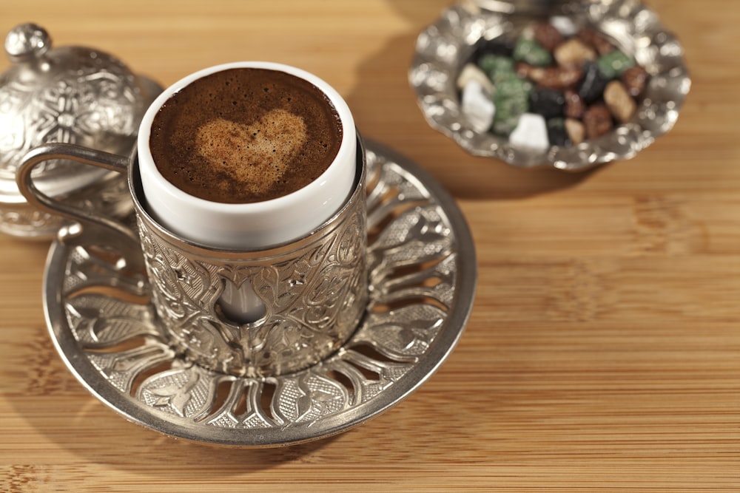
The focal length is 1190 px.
The estimated distance from the green candy piece near (510,103) to the decorative metal saucer near (298,399) is 14.1 cm.
The distance from the camera to the green candy piece near (510,103) is 40.4 cm.
The white ceramic cup near (257,213) has a depth from the camera of 28.7 cm.
The coffee cup near (239,219) has a depth from the camera of 28.8 cm.
The additional distance from the camera to the brown candy piece near (550,75), beyond the decorative metal saucer near (298,399), is 9.6 cm.
